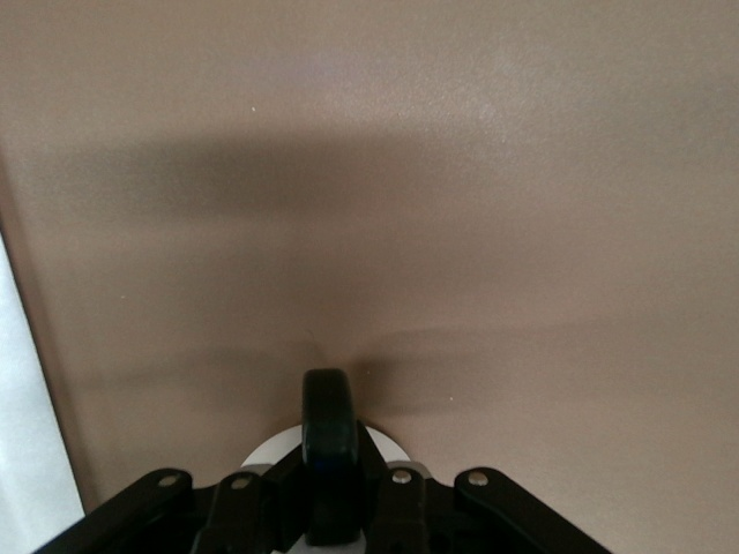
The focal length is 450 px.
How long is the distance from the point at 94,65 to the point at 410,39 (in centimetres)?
11.9

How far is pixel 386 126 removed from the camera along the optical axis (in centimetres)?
17.0

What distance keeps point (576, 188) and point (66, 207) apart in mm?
206

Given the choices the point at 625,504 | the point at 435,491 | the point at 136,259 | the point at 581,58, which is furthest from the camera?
the point at 625,504

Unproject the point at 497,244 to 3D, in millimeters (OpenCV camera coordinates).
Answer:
(51, -14, 182)

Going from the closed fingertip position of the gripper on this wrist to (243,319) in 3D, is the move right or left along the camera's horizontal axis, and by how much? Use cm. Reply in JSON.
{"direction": "left", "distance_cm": 4.5}

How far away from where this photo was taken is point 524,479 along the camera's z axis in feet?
0.698

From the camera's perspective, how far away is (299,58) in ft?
0.539

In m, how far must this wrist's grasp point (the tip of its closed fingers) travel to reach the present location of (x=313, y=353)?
0.045

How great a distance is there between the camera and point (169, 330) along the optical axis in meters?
0.196

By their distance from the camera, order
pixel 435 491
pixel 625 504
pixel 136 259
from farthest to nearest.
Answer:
1. pixel 625 504
2. pixel 136 259
3. pixel 435 491

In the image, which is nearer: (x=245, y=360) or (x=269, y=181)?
(x=269, y=181)

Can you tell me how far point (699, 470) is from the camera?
0.209m

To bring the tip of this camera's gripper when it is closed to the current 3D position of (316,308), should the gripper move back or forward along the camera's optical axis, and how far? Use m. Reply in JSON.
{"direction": "forward", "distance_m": 0.028}

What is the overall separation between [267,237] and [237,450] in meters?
0.105

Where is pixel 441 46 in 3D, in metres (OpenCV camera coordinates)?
(0.025, -0.085, 0.162)

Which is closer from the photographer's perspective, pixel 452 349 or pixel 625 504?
pixel 452 349

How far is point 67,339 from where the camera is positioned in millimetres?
198

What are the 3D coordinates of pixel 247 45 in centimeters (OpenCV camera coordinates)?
(-4.6, -8.6, 16.4)

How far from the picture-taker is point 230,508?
0.325ft

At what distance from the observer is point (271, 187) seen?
0.583ft

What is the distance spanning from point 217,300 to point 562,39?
169 millimetres

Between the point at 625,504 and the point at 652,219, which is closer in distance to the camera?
the point at 652,219

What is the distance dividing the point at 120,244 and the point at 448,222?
136 millimetres

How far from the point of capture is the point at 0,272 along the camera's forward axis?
0.189 metres

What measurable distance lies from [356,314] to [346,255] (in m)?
0.026

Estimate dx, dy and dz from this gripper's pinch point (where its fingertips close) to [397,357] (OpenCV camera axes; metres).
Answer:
(0.022, -0.025, 0.033)
